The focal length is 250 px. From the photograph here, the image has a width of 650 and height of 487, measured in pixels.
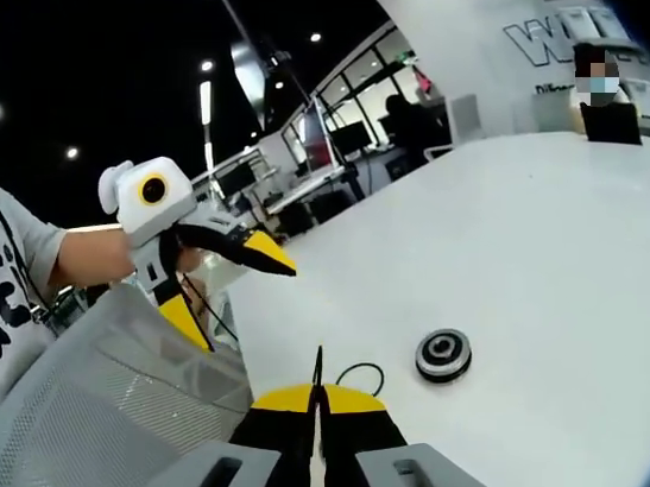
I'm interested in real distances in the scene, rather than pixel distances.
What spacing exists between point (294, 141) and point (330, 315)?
4.896 m

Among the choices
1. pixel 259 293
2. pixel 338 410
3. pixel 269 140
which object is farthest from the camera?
pixel 269 140

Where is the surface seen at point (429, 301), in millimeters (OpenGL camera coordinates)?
(107, -57, -235)

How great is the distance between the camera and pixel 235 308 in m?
0.441

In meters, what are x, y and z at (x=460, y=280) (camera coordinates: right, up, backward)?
(0.144, -0.038, -0.237)

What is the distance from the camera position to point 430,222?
1.297ft

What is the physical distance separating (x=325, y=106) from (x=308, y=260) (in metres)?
4.188

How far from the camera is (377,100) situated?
3.120m

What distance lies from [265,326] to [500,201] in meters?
0.425

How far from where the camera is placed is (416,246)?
0.348m

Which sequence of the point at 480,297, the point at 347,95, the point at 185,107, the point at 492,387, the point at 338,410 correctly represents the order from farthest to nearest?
1. the point at 347,95
2. the point at 185,107
3. the point at 480,297
4. the point at 492,387
5. the point at 338,410

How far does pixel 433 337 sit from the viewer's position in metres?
0.169

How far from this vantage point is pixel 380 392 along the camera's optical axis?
0.165 metres

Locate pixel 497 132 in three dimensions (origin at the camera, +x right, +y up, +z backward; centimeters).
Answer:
(150.0, 99.2, -165.8)

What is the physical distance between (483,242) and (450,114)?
141.1 centimetres

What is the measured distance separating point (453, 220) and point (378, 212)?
0.743 feet

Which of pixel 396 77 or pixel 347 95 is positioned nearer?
pixel 396 77

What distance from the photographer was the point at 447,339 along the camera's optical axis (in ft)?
0.520

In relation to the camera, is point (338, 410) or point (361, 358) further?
point (361, 358)

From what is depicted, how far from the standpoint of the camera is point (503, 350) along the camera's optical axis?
0.141 m

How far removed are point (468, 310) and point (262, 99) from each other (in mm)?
743

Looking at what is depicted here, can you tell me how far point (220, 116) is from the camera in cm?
332.8

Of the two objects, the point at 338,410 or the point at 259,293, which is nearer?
the point at 338,410
